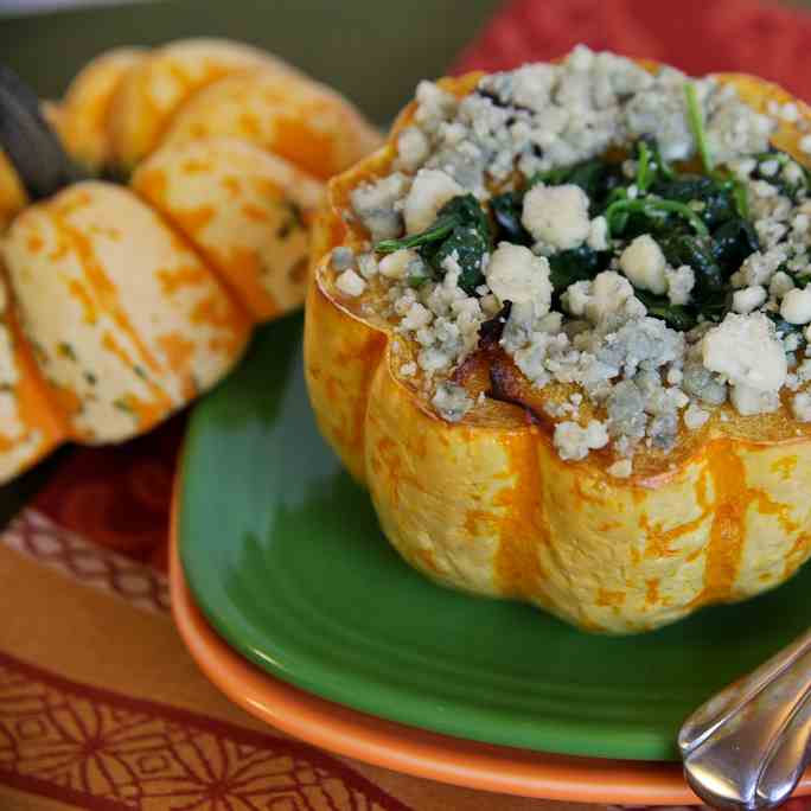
the cooked spinach leaves at [628, 212] depth estimate: 327 millimeters
the cooked spinach leaves at [628, 212] estimated length: 83 millimeters
